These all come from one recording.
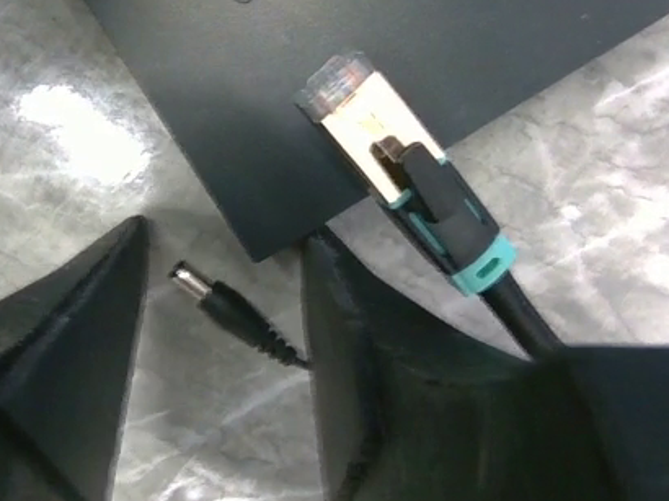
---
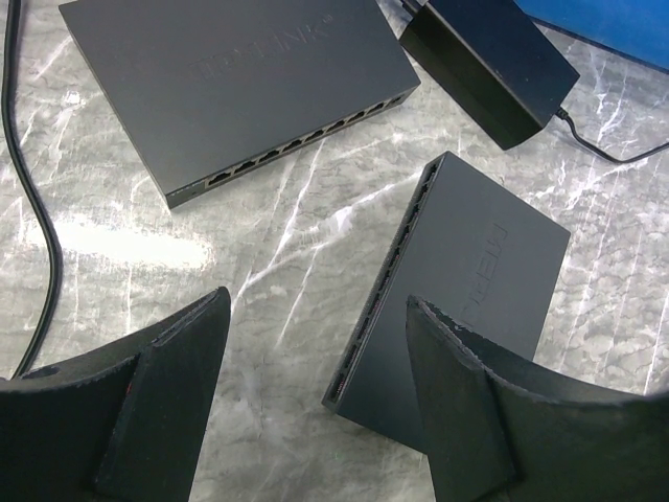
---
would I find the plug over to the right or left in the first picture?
left
